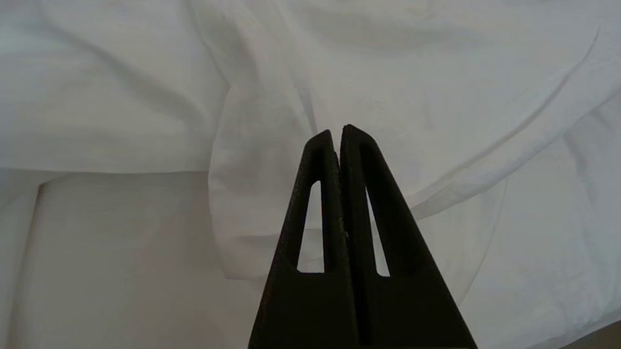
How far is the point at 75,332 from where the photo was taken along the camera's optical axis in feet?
0.448

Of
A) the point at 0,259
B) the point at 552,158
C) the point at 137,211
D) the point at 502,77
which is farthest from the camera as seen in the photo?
the point at 552,158

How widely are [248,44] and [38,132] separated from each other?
7.7 centimetres

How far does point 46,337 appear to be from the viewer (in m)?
0.133

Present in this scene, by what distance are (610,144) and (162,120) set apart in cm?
36.8

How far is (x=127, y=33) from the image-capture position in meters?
0.142

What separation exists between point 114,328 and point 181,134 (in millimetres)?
69

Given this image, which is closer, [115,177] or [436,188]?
[115,177]

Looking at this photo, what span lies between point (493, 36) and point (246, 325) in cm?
18.2

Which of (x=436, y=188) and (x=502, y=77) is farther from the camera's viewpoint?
(x=502, y=77)

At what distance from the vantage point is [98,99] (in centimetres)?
13.6

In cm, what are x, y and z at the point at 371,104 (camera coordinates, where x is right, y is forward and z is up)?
(2.6, 18.3, 3.0)

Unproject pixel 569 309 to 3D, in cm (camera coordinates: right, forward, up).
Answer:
(18.0, 30.5, -9.5)

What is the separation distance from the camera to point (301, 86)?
164mm

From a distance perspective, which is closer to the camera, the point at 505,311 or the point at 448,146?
the point at 448,146

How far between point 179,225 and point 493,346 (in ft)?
0.726

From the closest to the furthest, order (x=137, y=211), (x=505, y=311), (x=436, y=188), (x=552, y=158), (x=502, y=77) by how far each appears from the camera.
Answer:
1. (x=137, y=211)
2. (x=436, y=188)
3. (x=502, y=77)
4. (x=505, y=311)
5. (x=552, y=158)

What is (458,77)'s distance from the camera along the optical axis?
8.10 inches

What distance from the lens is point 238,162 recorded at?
0.510ft

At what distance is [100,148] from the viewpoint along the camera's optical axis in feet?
0.450

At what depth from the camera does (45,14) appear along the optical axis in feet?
0.416

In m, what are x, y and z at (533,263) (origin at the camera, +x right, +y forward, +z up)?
(0.149, 0.292, -0.060)

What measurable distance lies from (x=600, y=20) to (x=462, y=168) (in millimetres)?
156
